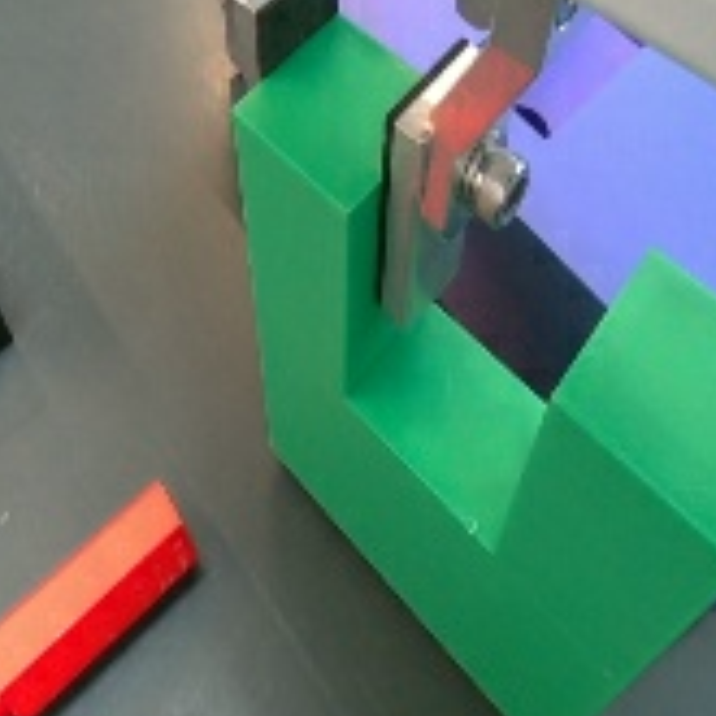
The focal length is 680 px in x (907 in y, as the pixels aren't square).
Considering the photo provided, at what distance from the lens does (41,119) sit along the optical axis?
26.5 centimetres

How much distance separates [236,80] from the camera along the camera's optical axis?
0.28 m

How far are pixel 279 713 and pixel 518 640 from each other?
68mm

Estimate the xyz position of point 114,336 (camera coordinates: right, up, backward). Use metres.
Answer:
(-0.083, 0.006, -0.226)

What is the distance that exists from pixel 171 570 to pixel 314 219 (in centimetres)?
9.4

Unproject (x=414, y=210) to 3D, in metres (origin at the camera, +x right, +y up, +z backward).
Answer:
(0.010, 0.020, -0.125)

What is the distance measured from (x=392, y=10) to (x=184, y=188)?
0.09 metres

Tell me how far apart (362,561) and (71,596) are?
8.1cm

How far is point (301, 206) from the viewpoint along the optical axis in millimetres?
132

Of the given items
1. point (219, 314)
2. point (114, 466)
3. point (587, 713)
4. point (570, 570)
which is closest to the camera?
point (570, 570)

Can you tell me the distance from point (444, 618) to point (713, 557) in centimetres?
9.2

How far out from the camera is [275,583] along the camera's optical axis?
19.7 cm

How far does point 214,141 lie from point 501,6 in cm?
17.8

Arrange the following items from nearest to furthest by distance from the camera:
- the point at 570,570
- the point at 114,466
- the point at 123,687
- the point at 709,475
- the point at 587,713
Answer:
the point at 709,475 → the point at 570,570 → the point at 587,713 → the point at 123,687 → the point at 114,466

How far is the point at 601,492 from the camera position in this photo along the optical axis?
111 mm

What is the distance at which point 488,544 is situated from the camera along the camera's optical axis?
14.8cm

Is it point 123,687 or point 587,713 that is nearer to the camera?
point 587,713

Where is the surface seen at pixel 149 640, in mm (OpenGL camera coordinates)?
(-59, -60, -187)

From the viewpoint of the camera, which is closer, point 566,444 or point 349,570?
point 566,444

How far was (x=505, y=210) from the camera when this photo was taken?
11.8 cm

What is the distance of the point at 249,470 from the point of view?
21.0 centimetres

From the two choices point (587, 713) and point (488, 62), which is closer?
point (488, 62)

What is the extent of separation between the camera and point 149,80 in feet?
0.91
